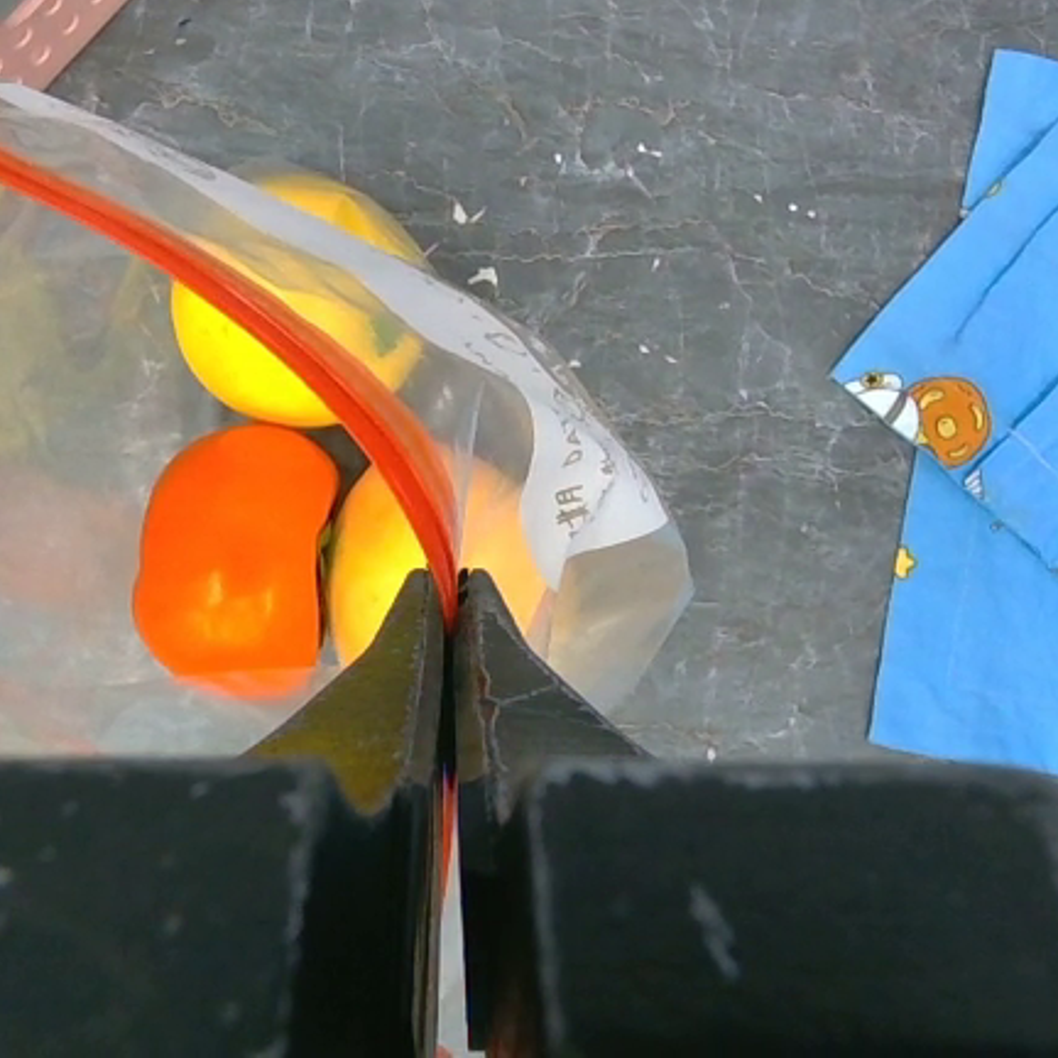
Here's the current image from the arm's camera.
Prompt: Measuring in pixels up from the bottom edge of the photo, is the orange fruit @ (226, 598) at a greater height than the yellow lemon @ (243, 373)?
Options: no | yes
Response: no

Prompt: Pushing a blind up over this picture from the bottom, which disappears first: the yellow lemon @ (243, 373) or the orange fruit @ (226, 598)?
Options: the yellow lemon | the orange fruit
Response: the orange fruit

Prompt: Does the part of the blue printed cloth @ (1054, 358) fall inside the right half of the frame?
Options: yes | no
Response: yes

